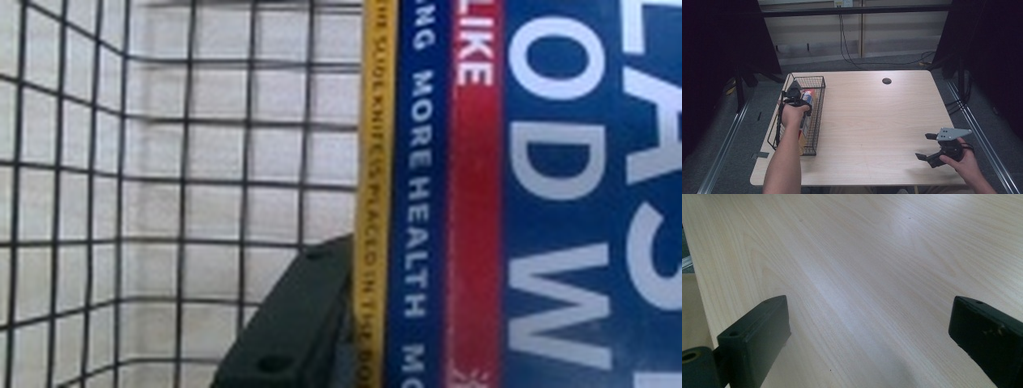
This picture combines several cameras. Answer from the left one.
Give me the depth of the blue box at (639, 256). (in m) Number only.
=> 0.074
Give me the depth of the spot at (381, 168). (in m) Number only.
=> 0.082
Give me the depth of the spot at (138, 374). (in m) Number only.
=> 0.183
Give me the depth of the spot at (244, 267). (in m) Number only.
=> 0.181
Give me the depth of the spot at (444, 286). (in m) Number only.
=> 0.076
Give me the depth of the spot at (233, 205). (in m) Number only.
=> 0.182
